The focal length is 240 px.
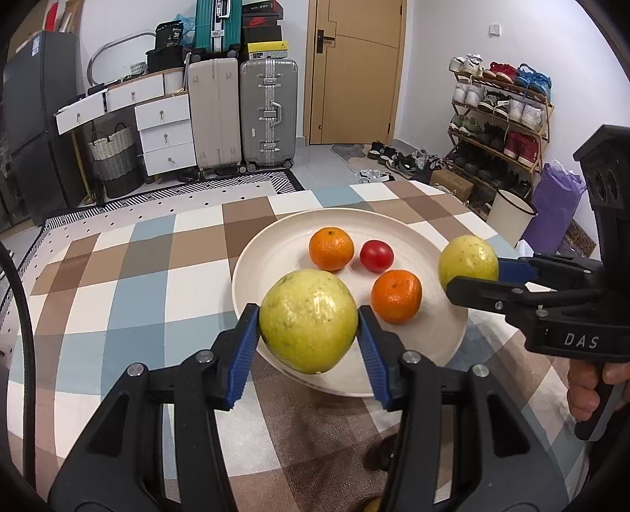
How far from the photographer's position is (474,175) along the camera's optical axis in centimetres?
120.0

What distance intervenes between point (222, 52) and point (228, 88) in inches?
10.12

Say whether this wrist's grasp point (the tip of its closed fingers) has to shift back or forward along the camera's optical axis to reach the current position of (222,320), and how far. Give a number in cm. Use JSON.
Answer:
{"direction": "forward", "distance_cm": 5.0}

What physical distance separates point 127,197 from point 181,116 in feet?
2.09

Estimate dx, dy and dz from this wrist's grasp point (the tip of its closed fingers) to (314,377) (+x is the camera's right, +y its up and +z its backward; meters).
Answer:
(0.004, -0.046, -0.003)

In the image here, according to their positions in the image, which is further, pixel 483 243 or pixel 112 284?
pixel 112 284

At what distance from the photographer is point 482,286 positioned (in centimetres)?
11.4

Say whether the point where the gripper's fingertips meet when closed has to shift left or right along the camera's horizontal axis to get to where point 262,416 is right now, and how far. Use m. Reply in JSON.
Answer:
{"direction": "left", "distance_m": 0.029}

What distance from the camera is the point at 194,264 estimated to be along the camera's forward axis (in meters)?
0.23

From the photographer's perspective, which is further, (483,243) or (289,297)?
(483,243)

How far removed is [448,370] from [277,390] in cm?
11.3

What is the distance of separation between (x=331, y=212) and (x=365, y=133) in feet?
7.16

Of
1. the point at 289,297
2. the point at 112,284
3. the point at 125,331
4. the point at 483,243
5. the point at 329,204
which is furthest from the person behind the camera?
the point at 329,204

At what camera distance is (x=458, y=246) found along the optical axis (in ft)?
0.47

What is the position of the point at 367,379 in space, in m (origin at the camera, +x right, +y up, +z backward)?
(0.040, -0.090, -0.143)

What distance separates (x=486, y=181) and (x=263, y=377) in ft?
5.08

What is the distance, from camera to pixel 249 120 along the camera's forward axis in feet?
4.22

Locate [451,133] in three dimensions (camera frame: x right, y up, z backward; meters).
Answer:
(0.965, 0.762, -1.294)

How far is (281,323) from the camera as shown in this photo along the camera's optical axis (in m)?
0.10

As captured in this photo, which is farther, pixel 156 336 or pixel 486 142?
pixel 486 142

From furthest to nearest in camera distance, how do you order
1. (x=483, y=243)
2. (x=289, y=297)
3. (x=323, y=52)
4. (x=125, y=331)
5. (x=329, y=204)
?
(x=323, y=52) > (x=329, y=204) > (x=125, y=331) > (x=483, y=243) > (x=289, y=297)

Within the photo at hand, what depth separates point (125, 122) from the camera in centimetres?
128.6

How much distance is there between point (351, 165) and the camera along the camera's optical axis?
1.68m

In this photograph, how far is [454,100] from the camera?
1.12 metres

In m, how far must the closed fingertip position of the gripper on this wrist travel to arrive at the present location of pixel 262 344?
0.04

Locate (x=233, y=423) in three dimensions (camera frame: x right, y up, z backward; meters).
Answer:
(-0.048, -0.113, -0.119)

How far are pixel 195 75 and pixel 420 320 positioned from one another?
149.9 centimetres
